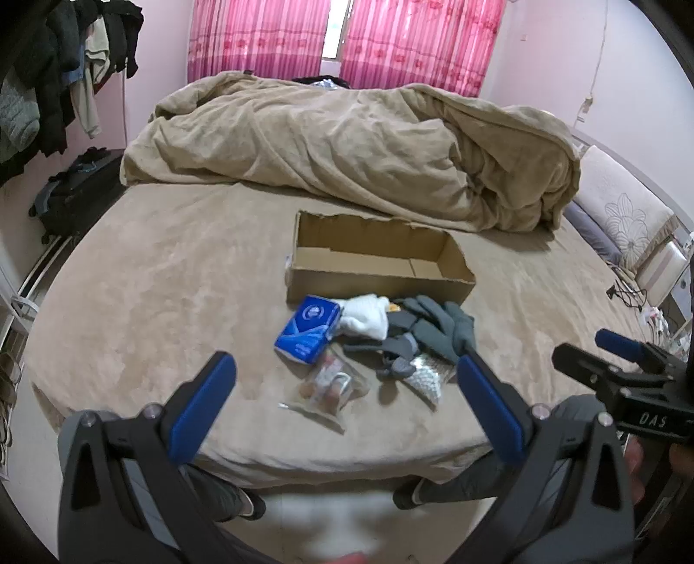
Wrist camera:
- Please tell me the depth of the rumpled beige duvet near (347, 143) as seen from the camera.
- 49.6 cm
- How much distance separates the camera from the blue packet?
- 27.8 cm
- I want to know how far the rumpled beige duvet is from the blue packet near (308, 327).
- 39.8 cm
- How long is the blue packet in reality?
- 7.6 cm
